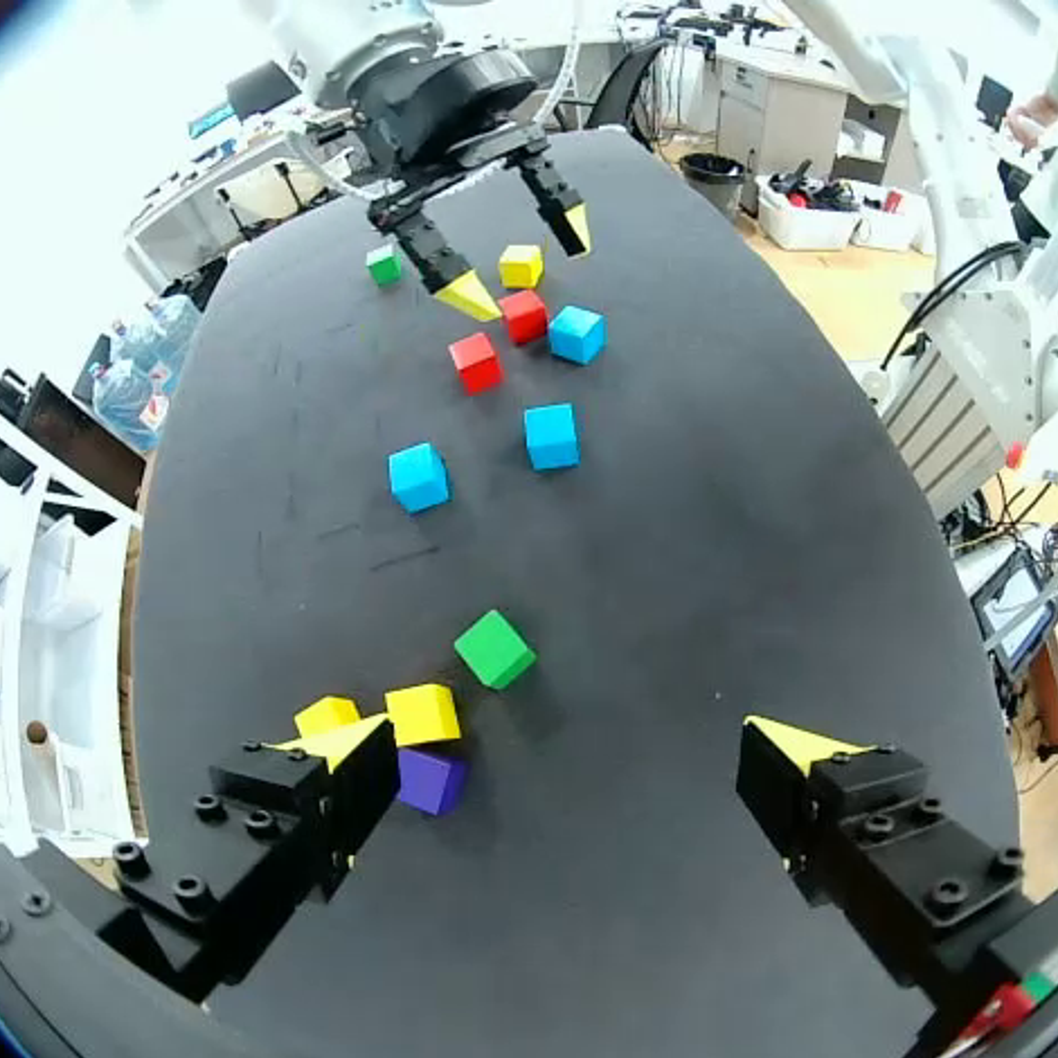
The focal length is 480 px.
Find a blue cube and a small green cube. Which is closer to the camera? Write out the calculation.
Blue cube: at (577, 332), depth ≈ 31.9 cm
Small green cube: at (496, 653), depth ≈ 24.6 cm
Compare the depths: 24.6 < 31.9
Answer: small green cube
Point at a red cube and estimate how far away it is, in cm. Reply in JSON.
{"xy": [478, 365], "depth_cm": 32.3}
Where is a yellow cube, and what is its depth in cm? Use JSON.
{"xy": [523, 264], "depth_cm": 36.2}
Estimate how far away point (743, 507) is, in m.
0.291
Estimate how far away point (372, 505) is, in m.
0.319
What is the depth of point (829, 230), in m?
1.381
